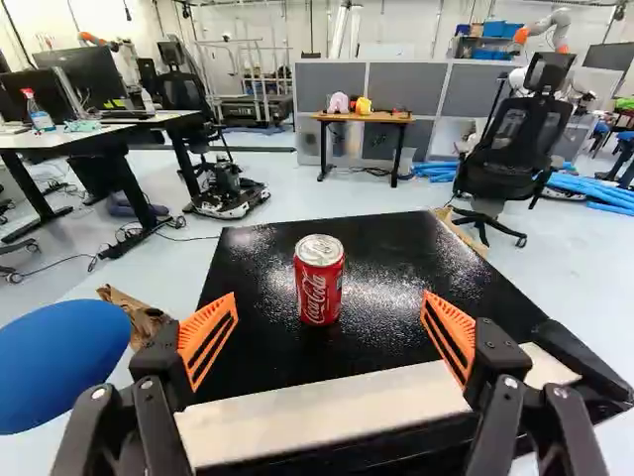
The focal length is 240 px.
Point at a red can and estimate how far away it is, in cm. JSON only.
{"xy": [319, 283], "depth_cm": 25.6}
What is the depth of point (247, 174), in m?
3.050
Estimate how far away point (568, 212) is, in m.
2.289
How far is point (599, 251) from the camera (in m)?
1.779
